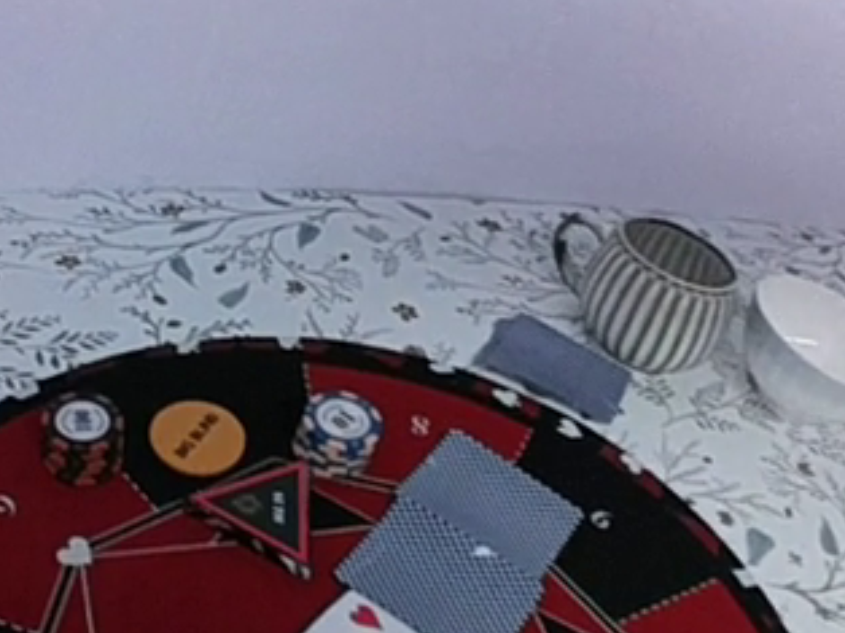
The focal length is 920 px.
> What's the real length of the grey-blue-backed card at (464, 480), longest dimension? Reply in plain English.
Along its longest axis, the grey-blue-backed card at (464, 480) measures 0.082 m.
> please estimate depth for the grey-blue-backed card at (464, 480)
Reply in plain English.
The camera is separated from the grey-blue-backed card at (464, 480) by 0.469 m.
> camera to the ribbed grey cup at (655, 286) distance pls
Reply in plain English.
From where the picture was taken, the ribbed grey cup at (655, 286) is about 0.529 m away.
